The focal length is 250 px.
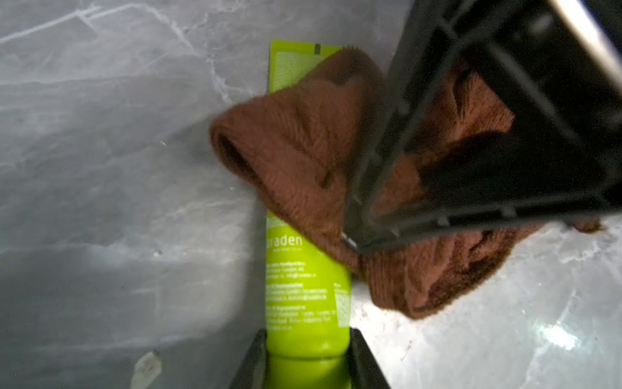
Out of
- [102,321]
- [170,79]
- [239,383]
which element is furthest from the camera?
[170,79]

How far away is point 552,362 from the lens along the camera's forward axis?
121 mm

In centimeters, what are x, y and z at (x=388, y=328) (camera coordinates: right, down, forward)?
(3.4, 5.4, 10.8)

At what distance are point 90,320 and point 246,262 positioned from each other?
2.15 inches

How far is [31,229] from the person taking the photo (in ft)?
0.301

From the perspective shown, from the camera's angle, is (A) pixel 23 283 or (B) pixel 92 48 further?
(B) pixel 92 48

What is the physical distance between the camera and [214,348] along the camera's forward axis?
0.309ft

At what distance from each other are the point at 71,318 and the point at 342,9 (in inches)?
6.92

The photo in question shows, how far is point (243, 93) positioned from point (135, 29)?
0.053 m

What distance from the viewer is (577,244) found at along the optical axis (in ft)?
0.457

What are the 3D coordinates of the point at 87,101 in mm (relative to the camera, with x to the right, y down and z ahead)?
(-90, -35, 104)

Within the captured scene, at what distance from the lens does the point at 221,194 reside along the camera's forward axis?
0.350 ft

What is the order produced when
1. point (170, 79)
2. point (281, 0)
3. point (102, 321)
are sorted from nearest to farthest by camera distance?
point (102, 321)
point (170, 79)
point (281, 0)

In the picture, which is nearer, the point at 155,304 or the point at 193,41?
the point at 155,304

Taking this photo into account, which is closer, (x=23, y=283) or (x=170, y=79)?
(x=23, y=283)

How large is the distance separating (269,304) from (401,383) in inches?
2.60

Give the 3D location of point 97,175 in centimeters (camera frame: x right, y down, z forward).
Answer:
(-8.2, -0.7, 9.9)

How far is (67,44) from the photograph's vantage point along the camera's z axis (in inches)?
4.24

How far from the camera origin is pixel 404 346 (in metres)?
0.108

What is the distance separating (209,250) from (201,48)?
0.283 ft

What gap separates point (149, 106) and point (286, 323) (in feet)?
0.324

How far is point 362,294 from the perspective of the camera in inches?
4.29

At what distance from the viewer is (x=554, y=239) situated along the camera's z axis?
5.38 inches
